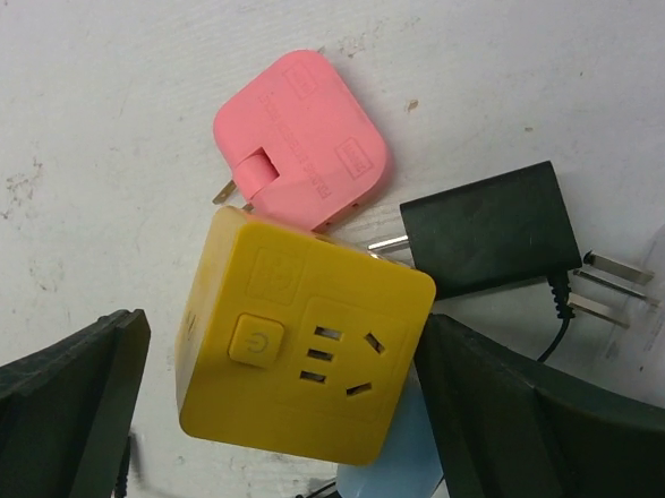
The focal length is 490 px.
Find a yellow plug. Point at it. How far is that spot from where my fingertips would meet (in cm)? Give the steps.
Where the fingertips would meet: pixel (278, 320), depth: about 14.9 cm
Yellow plug: pixel (307, 311), depth: about 12.4 cm
Forward = object depth - fingertip depth = 12.4 - 14.9 = -2.5 cm
Right of the fingertips: about 0.8 cm
Down from the fingertips: about -0.5 cm
Total distance = sqrt(forward^2 + right^2 + down^2) = sqrt((-2.5)^2 + 0.8^2 + (-0.5)^2) = 2.7 cm
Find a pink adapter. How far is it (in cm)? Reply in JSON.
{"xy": [300, 142], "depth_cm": 18.7}
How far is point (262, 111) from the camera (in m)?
0.193
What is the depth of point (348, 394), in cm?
13.1
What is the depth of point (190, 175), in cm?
22.3
